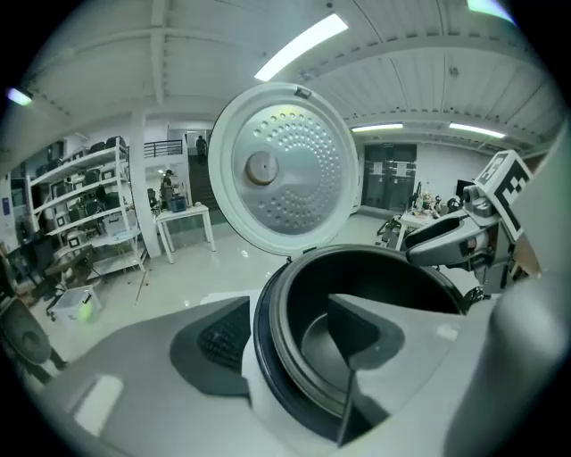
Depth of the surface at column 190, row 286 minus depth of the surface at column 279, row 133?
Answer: 120.3 cm.
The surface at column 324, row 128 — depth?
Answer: 19.5 cm.
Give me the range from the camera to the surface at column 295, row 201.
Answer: 20.4 cm.
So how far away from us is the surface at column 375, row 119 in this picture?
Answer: 228.5 cm.
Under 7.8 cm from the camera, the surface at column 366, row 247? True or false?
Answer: False.
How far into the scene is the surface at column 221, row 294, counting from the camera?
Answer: 39.9 cm.
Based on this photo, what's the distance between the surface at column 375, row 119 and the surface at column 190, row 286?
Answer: 470.4 cm.
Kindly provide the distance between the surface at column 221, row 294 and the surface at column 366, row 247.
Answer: 44.3 cm.
